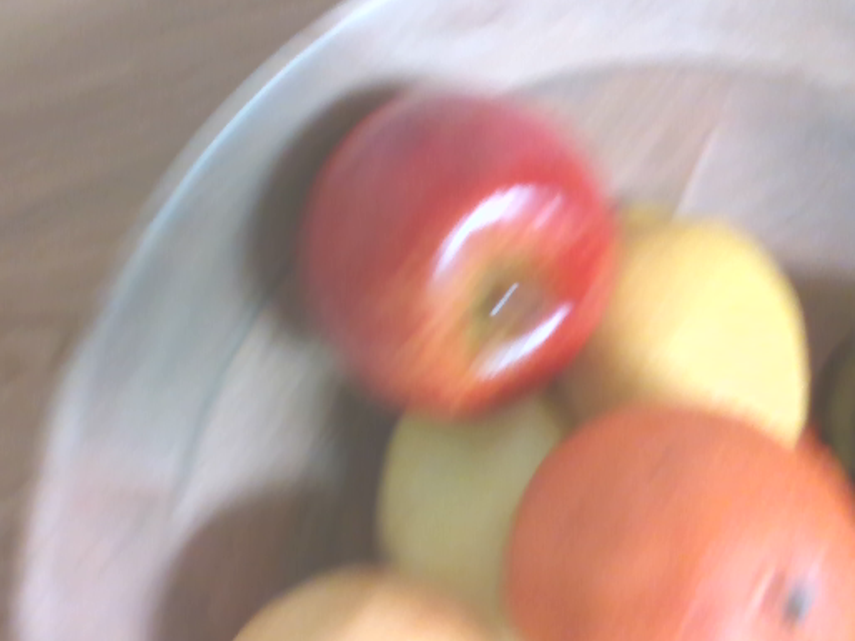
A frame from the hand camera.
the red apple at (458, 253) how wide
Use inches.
3.0 in wide.
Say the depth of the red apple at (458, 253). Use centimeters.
About 22.0 cm.
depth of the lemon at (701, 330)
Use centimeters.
It's roughly 24.8 cm from the lens.
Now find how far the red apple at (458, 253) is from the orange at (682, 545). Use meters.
Estimated: 0.075 m.
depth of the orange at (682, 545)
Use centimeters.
20.0 cm from the camera.
